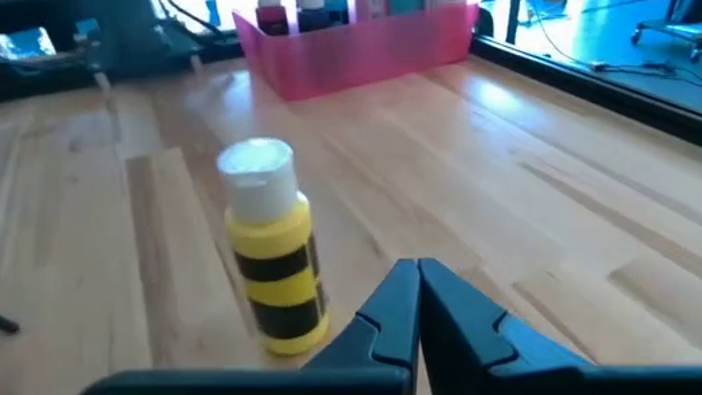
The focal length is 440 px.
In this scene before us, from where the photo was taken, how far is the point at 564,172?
12.19 inches

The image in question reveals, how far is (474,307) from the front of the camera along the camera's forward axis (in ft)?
0.24

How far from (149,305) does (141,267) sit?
0.116ft

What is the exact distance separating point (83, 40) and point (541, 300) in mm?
722

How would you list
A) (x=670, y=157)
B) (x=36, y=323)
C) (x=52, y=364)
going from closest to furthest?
1. (x=52, y=364)
2. (x=36, y=323)
3. (x=670, y=157)

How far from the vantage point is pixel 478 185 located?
0.30 m

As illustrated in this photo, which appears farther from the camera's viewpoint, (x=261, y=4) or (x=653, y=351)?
(x=261, y=4)

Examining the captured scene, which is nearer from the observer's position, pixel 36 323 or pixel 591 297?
pixel 591 297

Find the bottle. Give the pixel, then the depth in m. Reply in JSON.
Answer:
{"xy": [273, 260], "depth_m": 0.170}

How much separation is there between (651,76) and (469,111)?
2.68m

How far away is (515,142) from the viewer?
1.148ft

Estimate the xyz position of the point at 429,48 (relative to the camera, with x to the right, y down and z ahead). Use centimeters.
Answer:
(8.9, -16.8, 48.6)

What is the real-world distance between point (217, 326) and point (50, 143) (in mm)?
299

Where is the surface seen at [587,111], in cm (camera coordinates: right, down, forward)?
(21.9, -7.9, 38.6)

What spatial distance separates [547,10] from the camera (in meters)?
3.61

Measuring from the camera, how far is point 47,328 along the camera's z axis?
0.762 ft

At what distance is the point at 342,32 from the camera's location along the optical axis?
43.0 centimetres

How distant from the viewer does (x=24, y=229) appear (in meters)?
0.31
